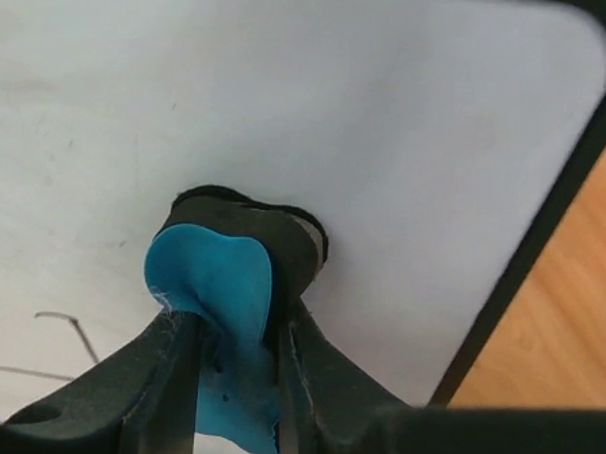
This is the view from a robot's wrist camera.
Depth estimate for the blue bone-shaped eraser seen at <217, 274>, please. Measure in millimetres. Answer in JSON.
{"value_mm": 119}

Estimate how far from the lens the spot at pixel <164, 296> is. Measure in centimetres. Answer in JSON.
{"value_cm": 12}

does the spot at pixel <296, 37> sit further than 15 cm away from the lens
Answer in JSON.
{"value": false}

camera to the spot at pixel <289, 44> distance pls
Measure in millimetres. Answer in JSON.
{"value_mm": 111}

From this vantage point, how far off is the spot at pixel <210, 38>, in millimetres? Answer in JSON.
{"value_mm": 112}

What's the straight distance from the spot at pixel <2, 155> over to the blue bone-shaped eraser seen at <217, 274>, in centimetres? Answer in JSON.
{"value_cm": 6}

